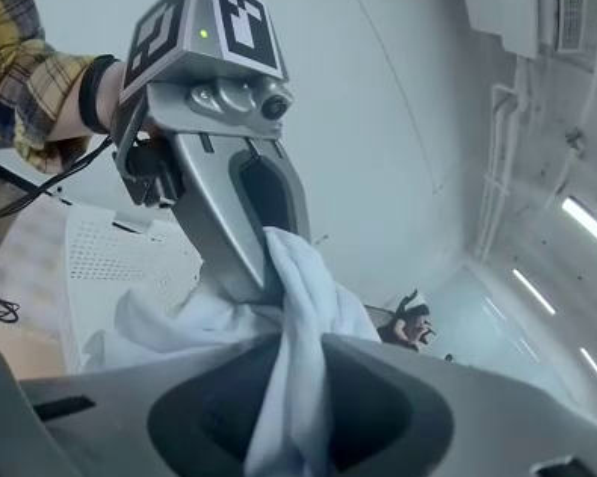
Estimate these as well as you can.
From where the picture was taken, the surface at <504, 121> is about 136.4 cm away.
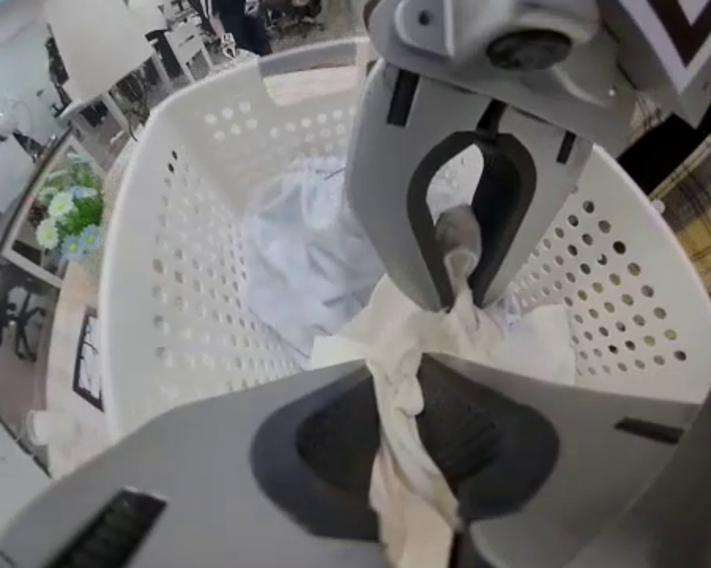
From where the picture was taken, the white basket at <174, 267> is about 12.6 cm away.
